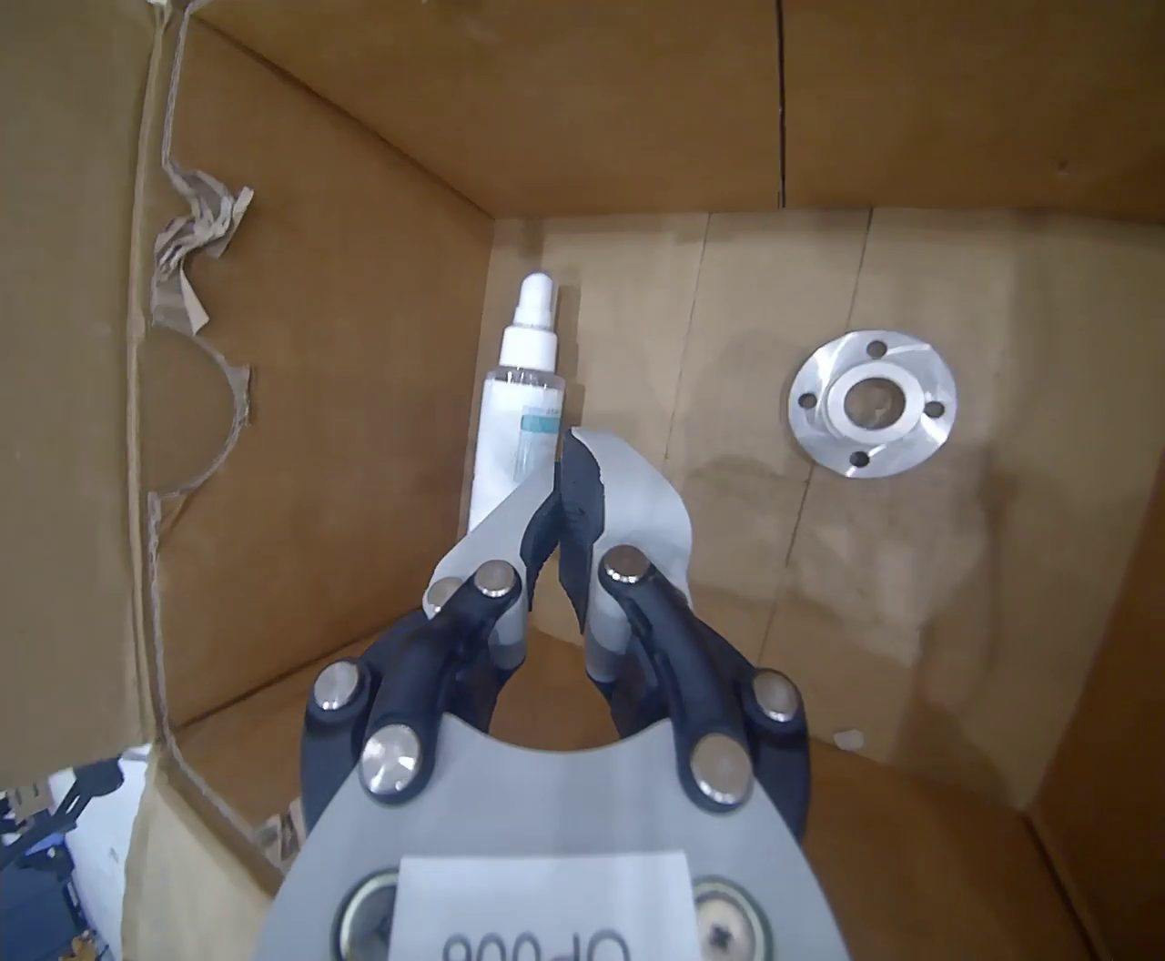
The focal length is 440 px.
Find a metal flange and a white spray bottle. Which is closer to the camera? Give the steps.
Metal flange: at (872, 401), depth ~ 16.1 cm
White spray bottle: at (521, 401), depth ~ 19.5 cm
Depths: 16.1 < 19.5
Answer: metal flange
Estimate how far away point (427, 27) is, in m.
0.109
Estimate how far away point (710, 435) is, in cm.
19.2
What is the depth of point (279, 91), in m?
0.131
